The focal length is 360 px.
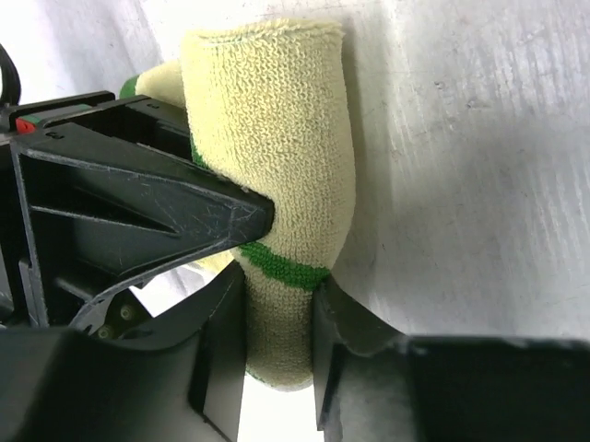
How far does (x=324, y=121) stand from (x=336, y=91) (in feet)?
0.035

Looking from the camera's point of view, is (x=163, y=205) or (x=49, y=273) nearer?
(x=163, y=205)

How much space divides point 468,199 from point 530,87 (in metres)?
0.034

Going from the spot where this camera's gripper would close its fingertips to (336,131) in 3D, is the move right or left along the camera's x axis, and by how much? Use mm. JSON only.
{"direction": "right", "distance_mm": 18}

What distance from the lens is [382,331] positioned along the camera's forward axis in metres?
0.077

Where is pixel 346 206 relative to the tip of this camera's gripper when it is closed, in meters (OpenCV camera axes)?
(0.022, -0.023, -0.031)

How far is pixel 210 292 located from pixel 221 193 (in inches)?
1.14

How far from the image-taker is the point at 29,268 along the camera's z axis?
13.5 cm

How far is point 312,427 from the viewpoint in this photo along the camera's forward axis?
8.28 inches

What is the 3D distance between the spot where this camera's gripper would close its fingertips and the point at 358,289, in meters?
0.034

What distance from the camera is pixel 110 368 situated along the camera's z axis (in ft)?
0.133

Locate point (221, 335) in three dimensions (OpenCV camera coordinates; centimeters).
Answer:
(-1.7, 2.6, 8.4)

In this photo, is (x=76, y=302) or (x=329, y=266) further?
(x=76, y=302)

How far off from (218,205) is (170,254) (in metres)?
0.029

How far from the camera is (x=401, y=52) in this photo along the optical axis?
10.8 centimetres

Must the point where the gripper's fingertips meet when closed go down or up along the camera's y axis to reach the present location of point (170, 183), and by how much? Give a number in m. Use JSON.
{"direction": "up", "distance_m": 0.030}

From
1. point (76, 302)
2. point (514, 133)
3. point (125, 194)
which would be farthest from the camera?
point (76, 302)

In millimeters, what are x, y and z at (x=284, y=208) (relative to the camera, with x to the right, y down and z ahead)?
(-3, -5, 112)

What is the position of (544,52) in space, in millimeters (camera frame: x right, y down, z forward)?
(61, -42, 87)

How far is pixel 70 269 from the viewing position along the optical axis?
140 millimetres

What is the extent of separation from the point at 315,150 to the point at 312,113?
1.1 centimetres

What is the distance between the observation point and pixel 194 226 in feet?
0.376

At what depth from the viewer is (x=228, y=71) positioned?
103mm

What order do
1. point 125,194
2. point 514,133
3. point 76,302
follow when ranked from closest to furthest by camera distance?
point 514,133 < point 125,194 < point 76,302

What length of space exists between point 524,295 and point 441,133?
55 millimetres

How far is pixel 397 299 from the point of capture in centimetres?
14.0
